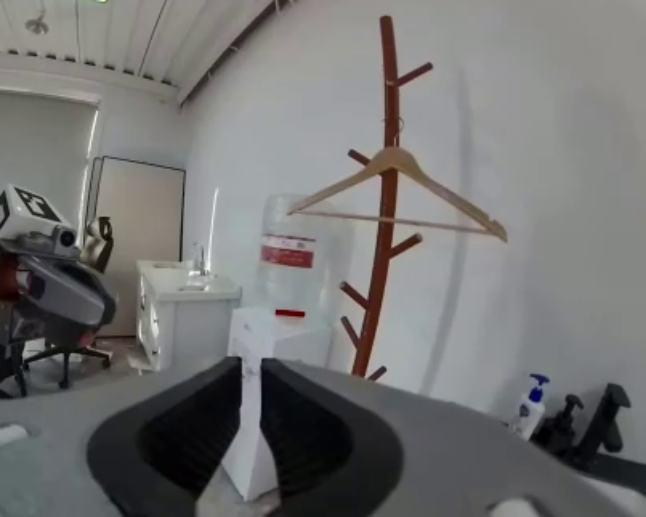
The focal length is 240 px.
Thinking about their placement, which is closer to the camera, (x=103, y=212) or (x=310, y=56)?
(x=310, y=56)

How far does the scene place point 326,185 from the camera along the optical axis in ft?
3.301

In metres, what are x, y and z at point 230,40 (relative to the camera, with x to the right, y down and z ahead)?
(-0.675, -1.876, 1.498)

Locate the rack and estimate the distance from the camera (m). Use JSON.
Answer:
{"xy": [387, 241], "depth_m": 0.513}

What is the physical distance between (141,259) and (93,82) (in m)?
2.472

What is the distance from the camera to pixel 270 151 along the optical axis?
127.7 cm

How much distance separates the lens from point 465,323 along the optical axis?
2.162ft

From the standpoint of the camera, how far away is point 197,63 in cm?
190.1

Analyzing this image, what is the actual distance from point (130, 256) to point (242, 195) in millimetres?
1616

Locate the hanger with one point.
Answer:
[451, 206]

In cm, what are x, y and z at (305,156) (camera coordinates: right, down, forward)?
(-6.8, -48.0, 109.2)

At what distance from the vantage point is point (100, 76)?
5.458ft

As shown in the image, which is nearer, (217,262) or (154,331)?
(154,331)

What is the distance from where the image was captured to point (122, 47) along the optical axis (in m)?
1.425

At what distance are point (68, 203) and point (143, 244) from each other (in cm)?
124.3

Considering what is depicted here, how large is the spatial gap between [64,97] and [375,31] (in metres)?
3.538

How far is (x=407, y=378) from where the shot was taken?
2.474 feet

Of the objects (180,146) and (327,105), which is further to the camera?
(180,146)

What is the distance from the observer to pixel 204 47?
67.91 inches
